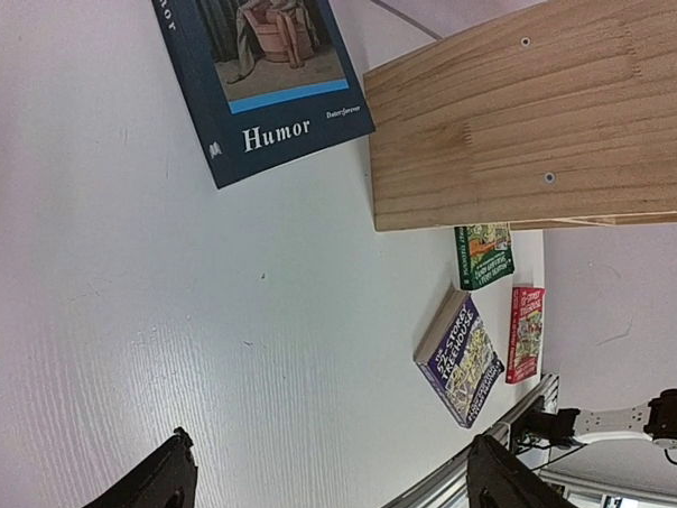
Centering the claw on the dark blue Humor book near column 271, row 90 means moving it 5.5 centimeters to the left and 9.3 centimeters up.
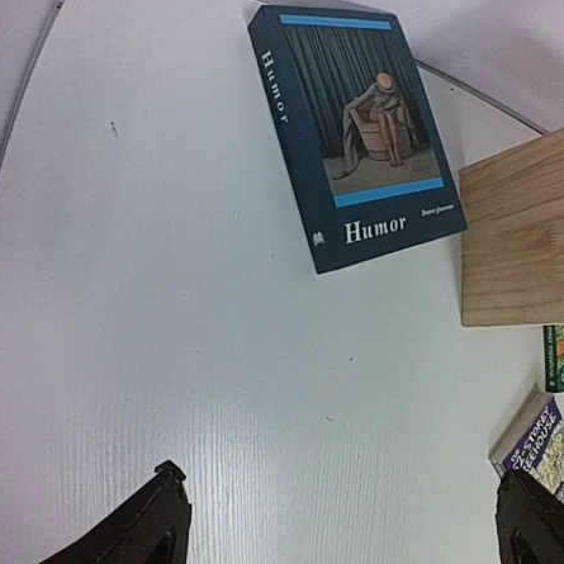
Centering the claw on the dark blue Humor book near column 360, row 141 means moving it 1.2 centimeters to the right and 3.2 centimeters up.
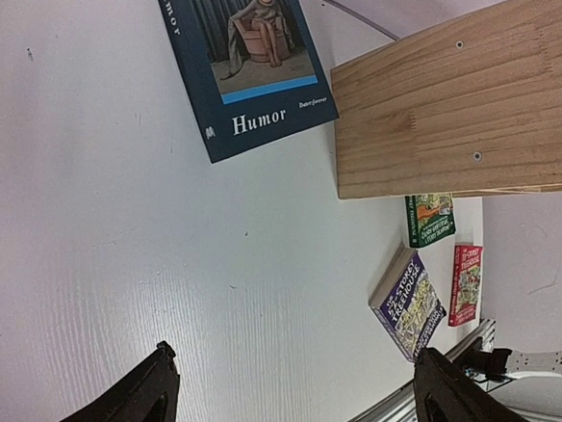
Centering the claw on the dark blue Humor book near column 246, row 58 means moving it 5.8 centimeters to the left and 8.5 centimeters up.
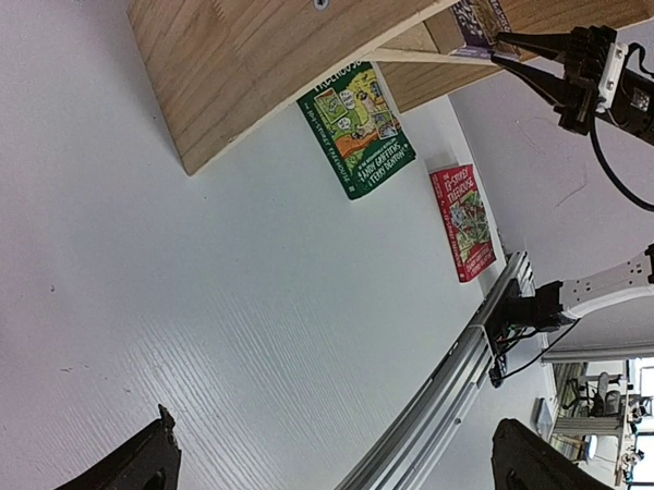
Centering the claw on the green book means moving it 2.9 centimeters to the right and 2.7 centimeters up.
